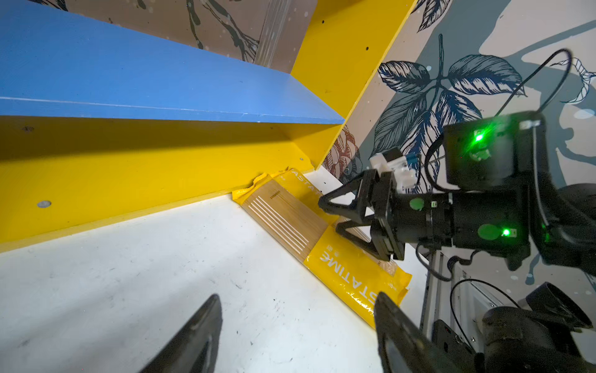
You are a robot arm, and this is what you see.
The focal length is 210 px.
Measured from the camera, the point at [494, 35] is 38.3 cm away.
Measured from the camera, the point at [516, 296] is 46.8 cm away.
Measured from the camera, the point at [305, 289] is 29.6 cm away.
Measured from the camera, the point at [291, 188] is 40.1 cm away.
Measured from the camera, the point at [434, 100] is 45.9 cm away.
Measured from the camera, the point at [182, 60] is 30.3 cm away.
